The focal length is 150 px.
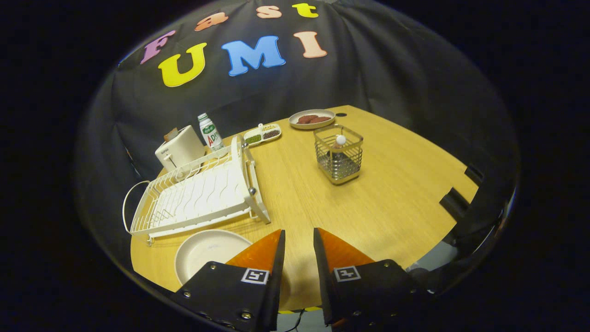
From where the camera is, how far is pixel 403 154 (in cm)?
35.4

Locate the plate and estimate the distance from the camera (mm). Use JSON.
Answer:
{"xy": [205, 251], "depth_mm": 209}

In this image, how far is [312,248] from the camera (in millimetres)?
206

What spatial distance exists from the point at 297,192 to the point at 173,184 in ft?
1.49

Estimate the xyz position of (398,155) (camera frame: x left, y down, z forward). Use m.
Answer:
(-0.282, -0.053, 0.357)

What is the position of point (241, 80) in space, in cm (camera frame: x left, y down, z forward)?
(32.5, -60.5, 66.5)

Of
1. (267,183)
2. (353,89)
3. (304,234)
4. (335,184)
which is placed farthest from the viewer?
(353,89)

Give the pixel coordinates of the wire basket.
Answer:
[338,154]

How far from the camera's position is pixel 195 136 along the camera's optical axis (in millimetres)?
504

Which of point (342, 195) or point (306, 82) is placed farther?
point (306, 82)

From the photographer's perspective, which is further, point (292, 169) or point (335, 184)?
point (292, 169)

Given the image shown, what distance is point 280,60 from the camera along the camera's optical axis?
66.5 centimetres

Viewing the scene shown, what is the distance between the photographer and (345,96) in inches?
35.15

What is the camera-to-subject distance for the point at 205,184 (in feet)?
1.28

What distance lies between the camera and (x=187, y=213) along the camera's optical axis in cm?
30.7

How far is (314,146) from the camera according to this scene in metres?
0.49

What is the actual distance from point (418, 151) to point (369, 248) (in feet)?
1.19

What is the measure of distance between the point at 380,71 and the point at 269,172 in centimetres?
102.5

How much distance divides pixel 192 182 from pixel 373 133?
66.2 cm
